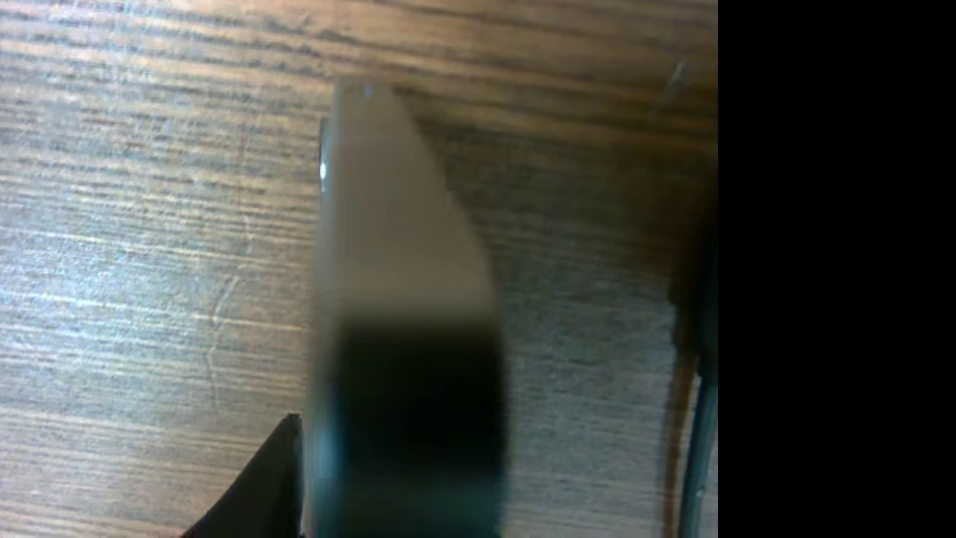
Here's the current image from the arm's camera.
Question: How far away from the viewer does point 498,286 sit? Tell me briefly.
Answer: Maybe 0.097 m.

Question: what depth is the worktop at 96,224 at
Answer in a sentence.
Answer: It's roughly 0.093 m from the lens.

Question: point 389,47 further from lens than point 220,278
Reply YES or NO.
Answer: NO.

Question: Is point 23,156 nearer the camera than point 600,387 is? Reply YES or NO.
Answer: YES.

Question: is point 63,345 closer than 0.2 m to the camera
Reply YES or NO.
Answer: YES.

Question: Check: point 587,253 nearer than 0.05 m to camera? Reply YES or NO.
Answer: NO.

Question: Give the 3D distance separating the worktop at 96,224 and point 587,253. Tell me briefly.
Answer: Roughly 0.094 m.

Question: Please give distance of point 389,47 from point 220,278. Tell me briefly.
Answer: Looks like 0.054 m.

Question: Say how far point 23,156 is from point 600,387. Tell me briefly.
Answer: Estimated: 0.126 m.

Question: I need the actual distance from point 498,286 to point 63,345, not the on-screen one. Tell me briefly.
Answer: Just about 0.095 m.

